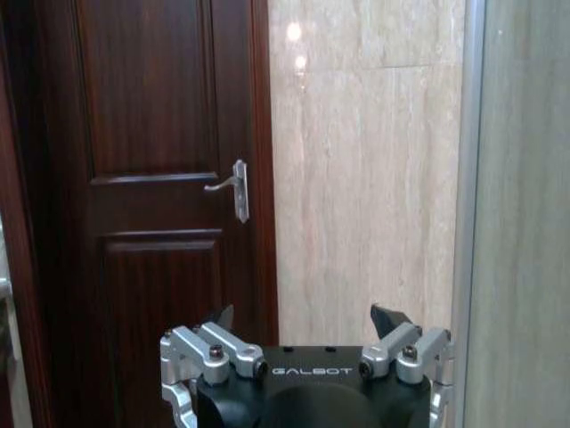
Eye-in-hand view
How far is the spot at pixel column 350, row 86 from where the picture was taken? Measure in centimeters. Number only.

78.0

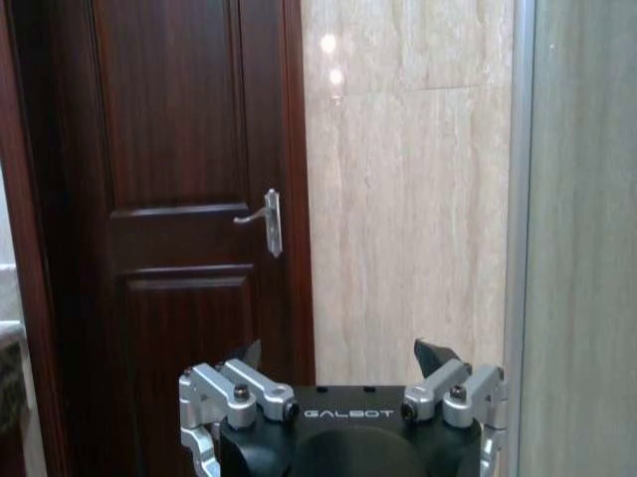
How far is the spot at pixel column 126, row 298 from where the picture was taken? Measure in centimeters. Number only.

103.2

